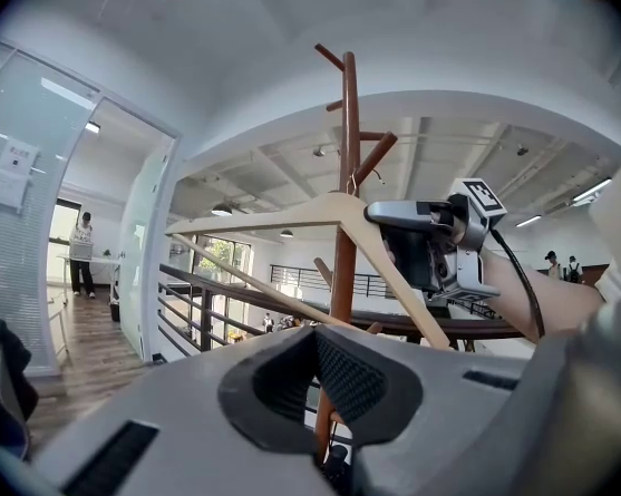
The range from the camera to the point at (x=193, y=130) is 1.47 m.
From the look of it, the point at (x=410, y=157) is 3.15 m from the camera.
Along the camera's viewing axis, the point at (x=230, y=123) is 1.30 m out.
From the viewpoint, the point at (x=207, y=145) is farther than the point at (x=321, y=217) by approximately 1.15 m.
In the real scene, the point at (x=410, y=157) and the point at (x=347, y=139) are separated by 4.07 m, point to point.
In this photo, of the point at (x=347, y=139) and the point at (x=417, y=260), the more distant one is the point at (x=347, y=139).
